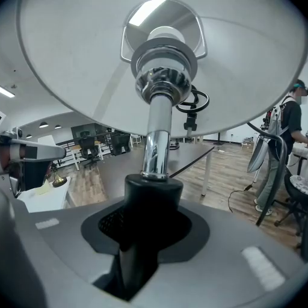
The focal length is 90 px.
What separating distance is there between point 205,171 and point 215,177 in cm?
66.9

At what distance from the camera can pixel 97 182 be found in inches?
69.21

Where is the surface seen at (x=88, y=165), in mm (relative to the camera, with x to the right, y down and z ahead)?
(-2188, 405, 2640)

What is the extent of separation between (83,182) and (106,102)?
7.831 feet

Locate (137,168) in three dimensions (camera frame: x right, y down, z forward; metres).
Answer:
(-0.128, 0.110, 0.694)

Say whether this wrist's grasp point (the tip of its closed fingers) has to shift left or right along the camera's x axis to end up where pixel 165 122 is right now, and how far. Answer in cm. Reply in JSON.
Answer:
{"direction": "right", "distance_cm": 1.9}

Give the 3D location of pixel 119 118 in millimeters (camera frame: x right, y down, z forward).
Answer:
(-52, -56, 130)

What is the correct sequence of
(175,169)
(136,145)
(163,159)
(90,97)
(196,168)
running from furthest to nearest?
(136,145), (196,168), (175,169), (90,97), (163,159)

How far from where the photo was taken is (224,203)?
98.7 centimetres

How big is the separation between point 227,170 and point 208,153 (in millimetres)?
1262

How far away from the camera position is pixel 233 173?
59.72 inches

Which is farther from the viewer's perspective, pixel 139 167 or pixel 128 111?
pixel 139 167

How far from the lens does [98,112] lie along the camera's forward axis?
0.111 metres

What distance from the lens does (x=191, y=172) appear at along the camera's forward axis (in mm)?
1811

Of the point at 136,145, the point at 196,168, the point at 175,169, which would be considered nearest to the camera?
the point at 175,169

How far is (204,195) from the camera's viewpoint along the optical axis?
1194 millimetres

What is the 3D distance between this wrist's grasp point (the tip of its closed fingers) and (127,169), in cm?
60.5

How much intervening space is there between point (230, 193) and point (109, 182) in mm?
1616

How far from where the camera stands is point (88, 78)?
8.5cm

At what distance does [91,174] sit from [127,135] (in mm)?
1437

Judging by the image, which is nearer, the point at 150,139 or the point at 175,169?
the point at 150,139

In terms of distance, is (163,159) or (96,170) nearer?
(163,159)

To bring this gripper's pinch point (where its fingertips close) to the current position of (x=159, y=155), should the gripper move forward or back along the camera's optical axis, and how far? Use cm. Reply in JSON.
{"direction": "back", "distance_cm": 5.4}

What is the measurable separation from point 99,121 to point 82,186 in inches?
87.23

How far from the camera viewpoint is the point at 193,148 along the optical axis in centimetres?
101.5

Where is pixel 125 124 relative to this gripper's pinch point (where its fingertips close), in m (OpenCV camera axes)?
(-0.034, -0.098, 0.030)

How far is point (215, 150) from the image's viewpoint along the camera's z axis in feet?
9.076
